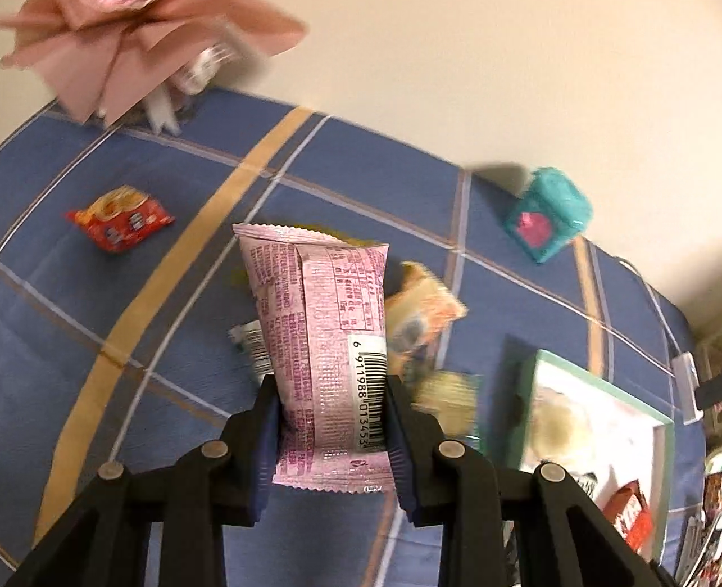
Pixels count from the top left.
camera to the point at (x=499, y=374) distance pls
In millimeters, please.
286 millimetres
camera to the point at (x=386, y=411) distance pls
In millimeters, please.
103 millimetres
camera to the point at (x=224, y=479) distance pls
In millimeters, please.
66 millimetres
